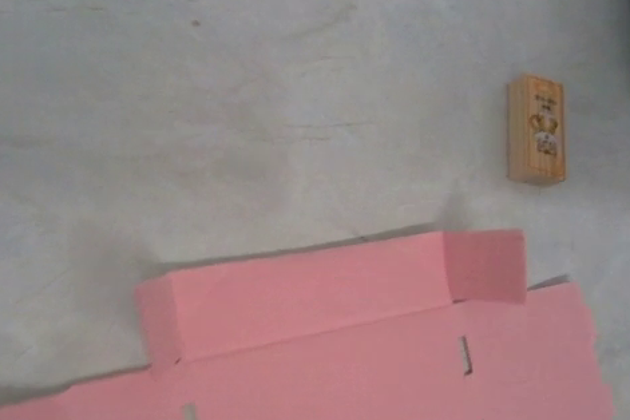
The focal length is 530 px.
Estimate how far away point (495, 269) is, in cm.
25.9
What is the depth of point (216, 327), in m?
0.233
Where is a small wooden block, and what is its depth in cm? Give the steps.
Location: (537, 99)
Opposite edges: (537, 76), (537, 183)
Size in the image = 183 - 76 = 107 px
Physical size ~ 6.2 cm
Depth = focal length * physical size / size in the image = 530 * 6.2 / 107 = 30.7 cm
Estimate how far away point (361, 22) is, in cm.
28.1
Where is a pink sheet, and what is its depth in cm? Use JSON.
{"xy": [316, 363], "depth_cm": 24.7}
